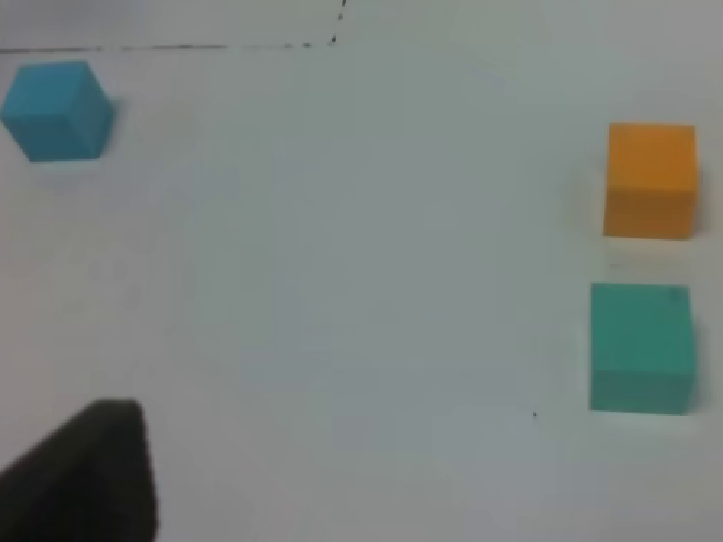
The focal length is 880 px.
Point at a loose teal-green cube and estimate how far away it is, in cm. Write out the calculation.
Location: (641, 347)
Edges: (643, 284), (643, 412)
Size in pixels = 412 - 284 = 128 px
Physical size ≈ 5.3 cm
Depth = focal length · physical size / size in pixels = 880 · 5.3 / 128 = 36.4 cm
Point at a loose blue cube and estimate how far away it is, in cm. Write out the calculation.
Location: (57, 109)
Edges: (55, 63), (59, 160)
Size in pixels = √((59 - 55)² + (160 - 63)²) = 97 px
Physical size ≈ 5.4 cm
Depth = focal length · physical size / size in pixels = 880 · 5.4 / 97 = 49.0 cm
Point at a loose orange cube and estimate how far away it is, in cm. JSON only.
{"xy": [651, 177], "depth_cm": 40.8}
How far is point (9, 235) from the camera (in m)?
0.471
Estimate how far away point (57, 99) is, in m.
0.480
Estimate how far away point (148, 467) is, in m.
0.119
